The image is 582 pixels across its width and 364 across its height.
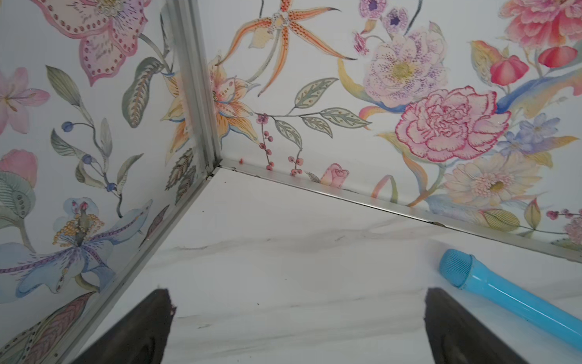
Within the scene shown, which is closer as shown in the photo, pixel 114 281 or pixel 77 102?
pixel 77 102

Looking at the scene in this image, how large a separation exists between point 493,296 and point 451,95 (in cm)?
26.6

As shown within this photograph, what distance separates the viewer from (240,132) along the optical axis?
0.548 metres

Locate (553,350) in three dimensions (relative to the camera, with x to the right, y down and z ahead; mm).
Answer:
(330, 196, 340)

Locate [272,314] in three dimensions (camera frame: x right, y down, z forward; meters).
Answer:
(-0.023, 0.159, 0.363)

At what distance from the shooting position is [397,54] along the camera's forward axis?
369 millimetres

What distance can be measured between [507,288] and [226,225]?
41.3 centimetres

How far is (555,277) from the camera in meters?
0.406

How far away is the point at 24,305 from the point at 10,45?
27.5 cm

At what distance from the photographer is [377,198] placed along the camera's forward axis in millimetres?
529

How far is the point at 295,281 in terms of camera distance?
0.394m

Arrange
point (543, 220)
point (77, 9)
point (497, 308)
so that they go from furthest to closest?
point (543, 220) > point (497, 308) > point (77, 9)

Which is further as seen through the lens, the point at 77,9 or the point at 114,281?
the point at 114,281

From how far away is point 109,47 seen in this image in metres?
0.341

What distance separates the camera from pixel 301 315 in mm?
363

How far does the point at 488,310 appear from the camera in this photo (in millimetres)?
371

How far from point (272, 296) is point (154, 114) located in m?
0.333

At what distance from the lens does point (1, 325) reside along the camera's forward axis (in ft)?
1.047

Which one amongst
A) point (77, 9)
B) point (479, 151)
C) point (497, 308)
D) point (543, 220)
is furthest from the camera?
point (543, 220)

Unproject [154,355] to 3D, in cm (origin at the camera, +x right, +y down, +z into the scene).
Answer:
(-4.4, 5.3, 9.3)

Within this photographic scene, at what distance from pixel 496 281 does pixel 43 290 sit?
0.582 metres

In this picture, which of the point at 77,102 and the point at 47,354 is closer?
the point at 77,102
